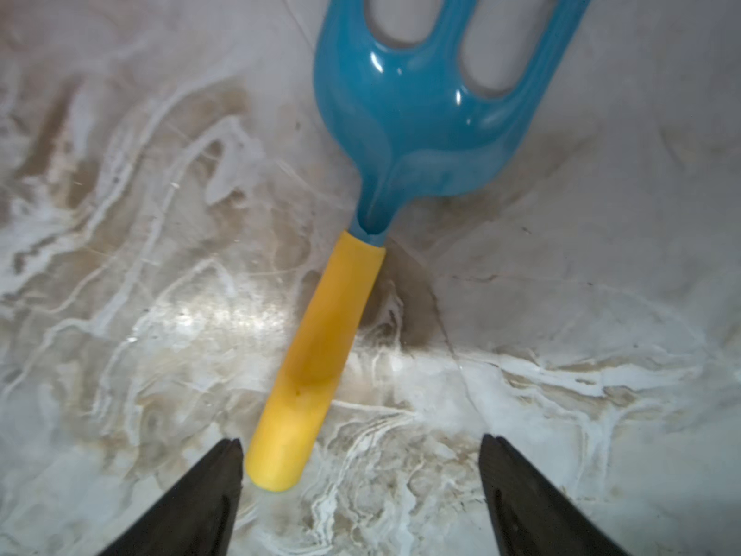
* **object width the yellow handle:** 2.1 cm
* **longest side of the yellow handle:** 9.5 cm
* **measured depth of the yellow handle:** 10.9 cm
